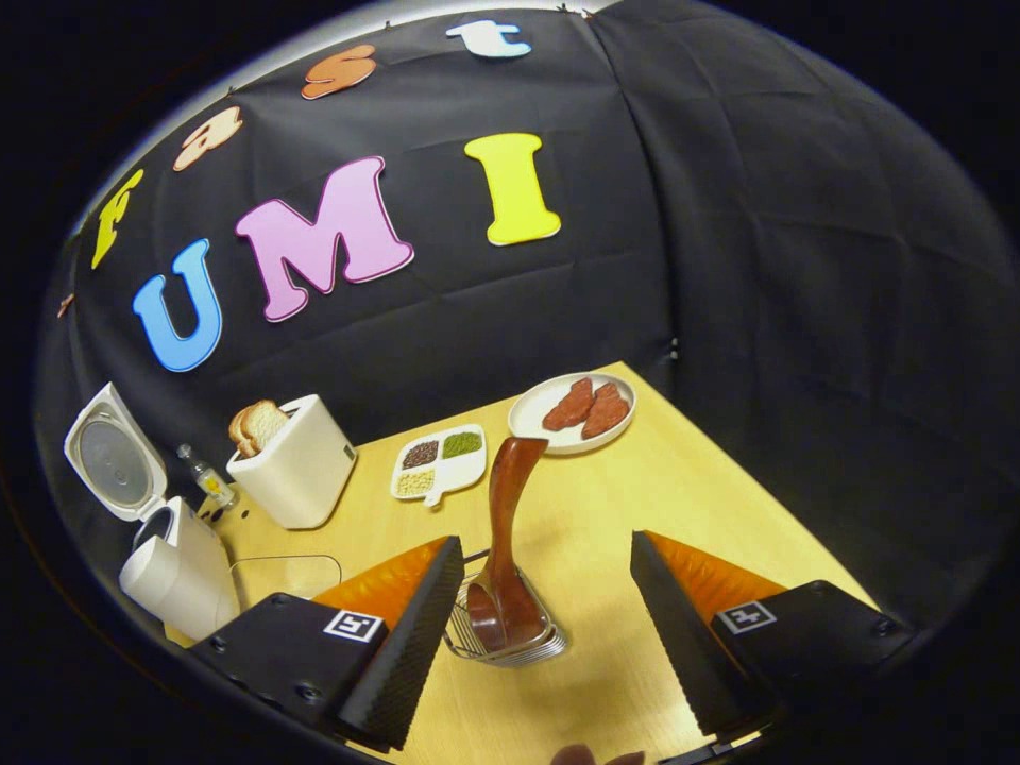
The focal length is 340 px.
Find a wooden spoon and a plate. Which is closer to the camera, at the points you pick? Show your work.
Wooden spoon: pixel (503, 609), depth ≈ 18.3 cm
Plate: pixel (545, 394), depth ≈ 57.5 cm
Depths: 18.3 < 57.5
Answer: wooden spoon
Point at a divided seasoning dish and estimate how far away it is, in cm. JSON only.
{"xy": [441, 460], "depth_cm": 48.9}
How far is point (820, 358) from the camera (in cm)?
49.6
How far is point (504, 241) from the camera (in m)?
0.632
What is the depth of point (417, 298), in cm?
63.5
